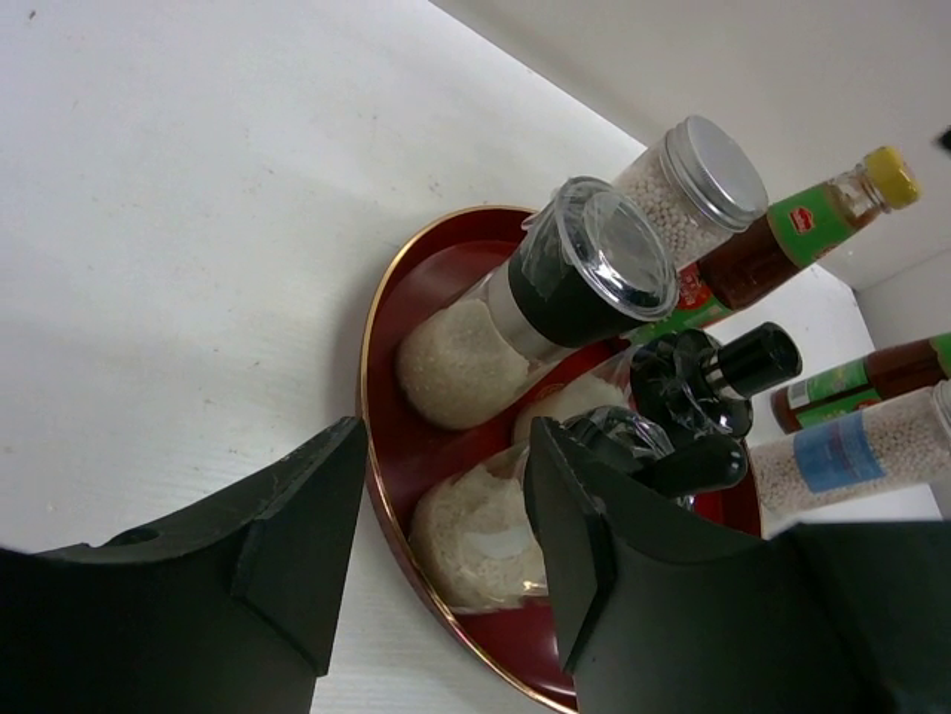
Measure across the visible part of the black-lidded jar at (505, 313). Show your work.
Physical span ≈ 13.7 cm
Edges: (398, 376), (652, 227)
Apparent span = √((652 - 398)² + (376 - 227)²) = 294 px
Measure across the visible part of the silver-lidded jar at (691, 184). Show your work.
Physical span ≈ 5.4 cm
Edges: (659, 141), (729, 235)
Apparent span = √((729 - 659)² + (235 - 141)²) = 117 px
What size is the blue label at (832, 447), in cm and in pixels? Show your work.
Physical span ≈ 4.5 cm
Edges: (825, 424), (846, 486)
Apparent span = √((846 - 825)² + (486 - 424)²) = 65 px
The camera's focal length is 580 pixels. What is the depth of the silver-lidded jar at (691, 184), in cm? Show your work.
Depth = focal length · physical span / apparent span = 580 · 5.4 / 117 = 26.8 cm
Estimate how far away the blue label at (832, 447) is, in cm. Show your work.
Depth = focal length · physical span / apparent span = 580 · 4.5 / 65 = 40.2 cm
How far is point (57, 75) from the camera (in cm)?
26.6
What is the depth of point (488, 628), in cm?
26.8
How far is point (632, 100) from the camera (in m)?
0.60
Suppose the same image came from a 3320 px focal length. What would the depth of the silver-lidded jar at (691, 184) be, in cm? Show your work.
Depth = focal length · physical span / apparent span = 3320 · 5.4 / 117 = 153.2 cm
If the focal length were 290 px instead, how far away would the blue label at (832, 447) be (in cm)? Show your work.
Depth = focal length · physical span / apparent span = 290 · 4.5 / 65 = 20.1 cm
